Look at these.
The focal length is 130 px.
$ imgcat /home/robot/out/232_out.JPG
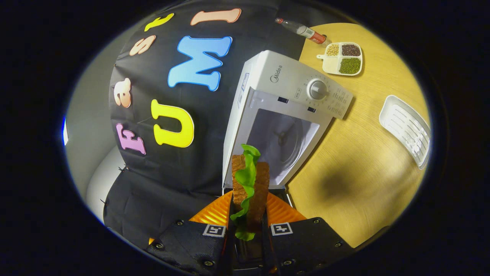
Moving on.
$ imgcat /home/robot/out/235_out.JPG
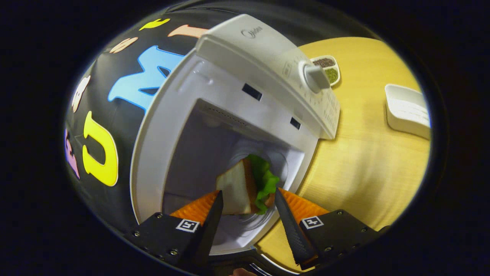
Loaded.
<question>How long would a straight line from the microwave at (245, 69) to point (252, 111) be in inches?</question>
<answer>1.7 inches</answer>
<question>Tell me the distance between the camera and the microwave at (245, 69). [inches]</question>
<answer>3.2 inches</answer>
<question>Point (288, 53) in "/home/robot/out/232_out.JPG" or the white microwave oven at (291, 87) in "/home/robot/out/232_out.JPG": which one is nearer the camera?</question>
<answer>The white microwave oven at (291, 87) in "/home/robot/out/232_out.JPG"</answer>
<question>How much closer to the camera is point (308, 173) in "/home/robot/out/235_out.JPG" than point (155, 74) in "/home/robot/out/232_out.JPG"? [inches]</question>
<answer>9.5 inches</answer>
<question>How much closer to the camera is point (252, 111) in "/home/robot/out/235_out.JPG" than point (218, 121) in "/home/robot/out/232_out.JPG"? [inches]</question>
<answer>21.7 inches</answer>
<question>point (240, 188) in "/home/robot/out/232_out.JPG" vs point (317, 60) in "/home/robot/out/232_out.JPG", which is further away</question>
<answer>Point (317, 60) in "/home/robot/out/232_out.JPG"</answer>
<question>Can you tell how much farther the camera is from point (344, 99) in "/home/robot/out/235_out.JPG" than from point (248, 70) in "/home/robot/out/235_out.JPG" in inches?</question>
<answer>4.0 inches</answer>
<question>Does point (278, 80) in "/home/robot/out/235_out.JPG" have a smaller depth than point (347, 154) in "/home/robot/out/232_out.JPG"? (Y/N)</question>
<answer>Y</answer>
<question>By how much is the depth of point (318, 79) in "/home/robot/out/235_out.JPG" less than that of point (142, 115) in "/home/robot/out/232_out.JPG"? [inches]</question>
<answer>18.9 inches</answer>
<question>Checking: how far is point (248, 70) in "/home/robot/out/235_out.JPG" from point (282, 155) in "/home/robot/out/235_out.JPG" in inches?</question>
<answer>6.4 inches</answer>
